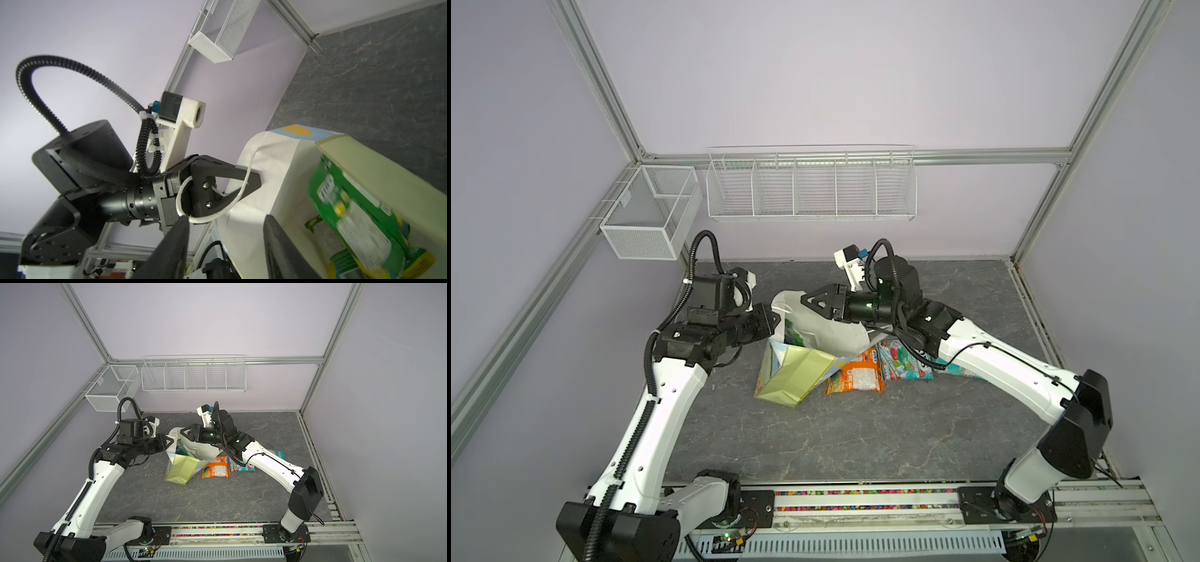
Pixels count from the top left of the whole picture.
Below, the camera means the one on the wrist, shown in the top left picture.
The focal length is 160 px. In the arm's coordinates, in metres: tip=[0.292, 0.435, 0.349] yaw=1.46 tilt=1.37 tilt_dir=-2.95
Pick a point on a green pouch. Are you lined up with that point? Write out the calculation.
Green pouch: pixel (350, 205)
Going straight down, the gripper lands at: (407, 265)
Error right in the picture ≈ 0.021 m, after correcting for the viewing angle (in raw pixels, the point is left of the landing spot)
Error up in the picture ≈ 0.039 m
Picture right, in the arm's axes = (cos(yaw), sin(yaw)) = (cos(1.46), sin(1.46)) = (0.111, 0.994)
Picture up, in the arm's axes = (-sin(yaw), cos(yaw)) = (-0.994, 0.111)
Move = error right × picture right + error up × picture up = 0.021 × (0.111, 0.994) + 0.039 × (-0.994, 0.111) = (-0.036, 0.025) m
New position = tip + move = (0.292, 0.435) + (-0.036, 0.025) = (0.256, 0.460) m
Length of the move = √((-0.036)² + 0.025²) = 0.044 m
Lined up (within 0.02 m)? 0.044 ≥ 0.02, so no
